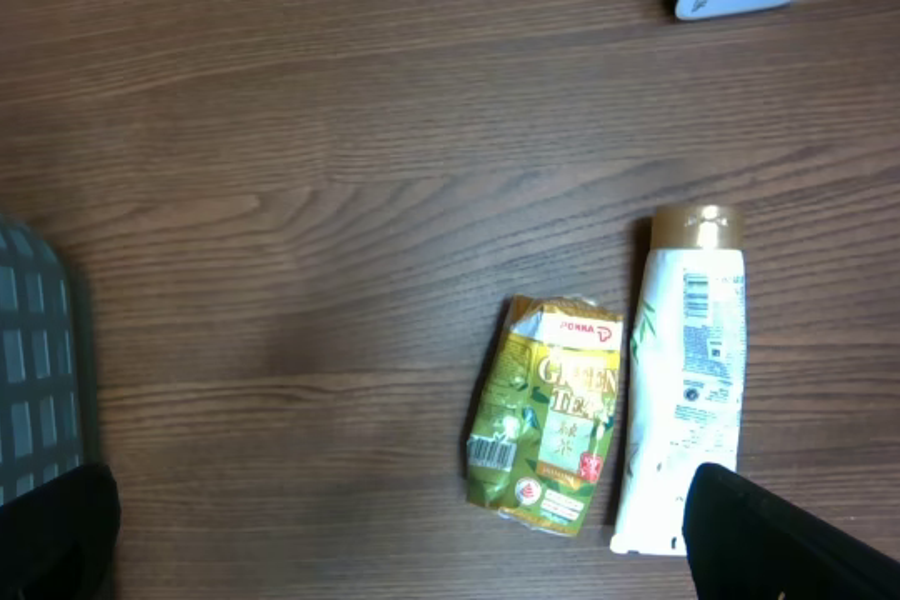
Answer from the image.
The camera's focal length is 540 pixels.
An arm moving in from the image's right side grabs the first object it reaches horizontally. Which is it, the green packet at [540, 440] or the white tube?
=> the white tube
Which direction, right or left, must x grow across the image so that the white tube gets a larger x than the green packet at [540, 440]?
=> right
